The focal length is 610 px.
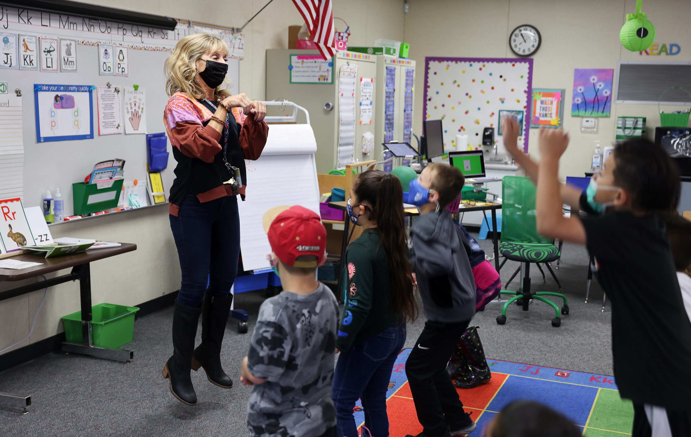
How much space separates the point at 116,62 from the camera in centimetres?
363

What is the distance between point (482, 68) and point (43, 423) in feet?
20.3

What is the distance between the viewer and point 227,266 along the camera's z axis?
2.66 m

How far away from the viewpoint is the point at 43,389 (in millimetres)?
2975

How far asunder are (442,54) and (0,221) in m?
5.72

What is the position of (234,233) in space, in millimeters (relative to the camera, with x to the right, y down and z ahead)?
(-480, 65, 2633)

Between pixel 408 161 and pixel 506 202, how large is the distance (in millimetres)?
1697

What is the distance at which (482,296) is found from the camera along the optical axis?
9.02 ft

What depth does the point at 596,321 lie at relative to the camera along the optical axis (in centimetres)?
422

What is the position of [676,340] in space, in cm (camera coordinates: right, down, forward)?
(72, 27, 133)

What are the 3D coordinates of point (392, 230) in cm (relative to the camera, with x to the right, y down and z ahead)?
(16, 4, 203)

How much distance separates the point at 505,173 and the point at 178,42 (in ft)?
17.5

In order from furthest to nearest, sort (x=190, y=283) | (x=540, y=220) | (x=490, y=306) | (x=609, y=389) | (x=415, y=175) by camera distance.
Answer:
(x=490, y=306) > (x=415, y=175) > (x=609, y=389) > (x=190, y=283) > (x=540, y=220)

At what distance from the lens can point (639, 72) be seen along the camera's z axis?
6.79 m

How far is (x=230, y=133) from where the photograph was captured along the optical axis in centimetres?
255

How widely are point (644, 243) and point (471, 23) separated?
6.62 metres

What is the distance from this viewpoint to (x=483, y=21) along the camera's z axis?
24.0ft

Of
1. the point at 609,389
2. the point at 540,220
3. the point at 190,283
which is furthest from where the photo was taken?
the point at 609,389

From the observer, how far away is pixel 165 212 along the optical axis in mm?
4227

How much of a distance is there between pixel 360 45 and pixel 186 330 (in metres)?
4.64

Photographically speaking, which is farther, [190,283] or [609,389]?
[609,389]

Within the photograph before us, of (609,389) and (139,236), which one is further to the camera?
(139,236)

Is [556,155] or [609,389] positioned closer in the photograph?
[556,155]
